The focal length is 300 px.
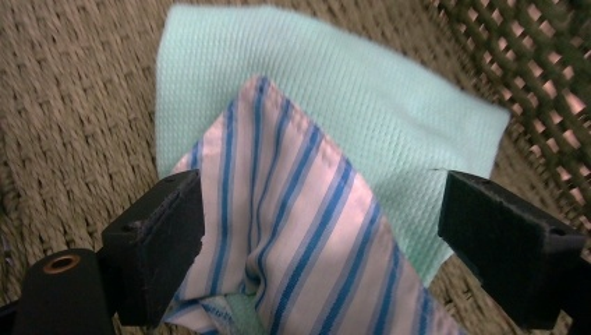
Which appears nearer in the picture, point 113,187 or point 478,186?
point 478,186

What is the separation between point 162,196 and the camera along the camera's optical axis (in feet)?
0.259

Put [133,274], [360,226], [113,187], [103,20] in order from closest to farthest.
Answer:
1. [133,274]
2. [360,226]
3. [113,187]
4. [103,20]

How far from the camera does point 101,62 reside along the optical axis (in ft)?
0.549

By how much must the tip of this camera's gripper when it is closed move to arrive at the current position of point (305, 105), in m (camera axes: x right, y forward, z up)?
(-0.005, 0.022, 0.035)

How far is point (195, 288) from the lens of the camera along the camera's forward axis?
119 mm

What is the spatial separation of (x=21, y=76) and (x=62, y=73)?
0.81 inches

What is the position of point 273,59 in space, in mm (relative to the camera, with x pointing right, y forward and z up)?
(-10, 139, 50)

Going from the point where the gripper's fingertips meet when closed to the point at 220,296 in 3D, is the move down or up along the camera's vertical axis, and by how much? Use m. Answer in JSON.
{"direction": "down", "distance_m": 0.046}

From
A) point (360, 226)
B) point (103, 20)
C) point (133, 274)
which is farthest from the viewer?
point (103, 20)

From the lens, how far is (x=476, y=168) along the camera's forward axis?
0.466 ft

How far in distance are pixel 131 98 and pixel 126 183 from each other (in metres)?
0.047

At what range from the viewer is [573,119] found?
5.45 inches

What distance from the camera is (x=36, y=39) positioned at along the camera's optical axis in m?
0.168

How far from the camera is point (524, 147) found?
0.548 ft

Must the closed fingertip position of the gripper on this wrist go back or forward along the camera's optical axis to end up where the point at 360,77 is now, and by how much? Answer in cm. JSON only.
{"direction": "forward", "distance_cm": 2.6}

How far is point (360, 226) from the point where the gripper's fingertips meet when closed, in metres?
0.020

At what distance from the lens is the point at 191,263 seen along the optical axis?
0.088 meters

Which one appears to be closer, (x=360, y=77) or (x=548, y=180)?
(x=360, y=77)

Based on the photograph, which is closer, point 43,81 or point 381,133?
point 381,133

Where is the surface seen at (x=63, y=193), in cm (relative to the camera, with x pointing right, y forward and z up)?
(-11.5, 14.9, -1.3)

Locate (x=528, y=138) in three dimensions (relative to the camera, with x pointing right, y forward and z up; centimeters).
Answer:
(12.8, 16.4, 1.6)

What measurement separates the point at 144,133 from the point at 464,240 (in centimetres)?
15.2

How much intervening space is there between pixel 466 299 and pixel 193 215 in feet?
0.460

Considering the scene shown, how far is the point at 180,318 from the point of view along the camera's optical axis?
127 millimetres

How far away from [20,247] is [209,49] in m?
0.129

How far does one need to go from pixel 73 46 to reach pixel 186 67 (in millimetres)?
77
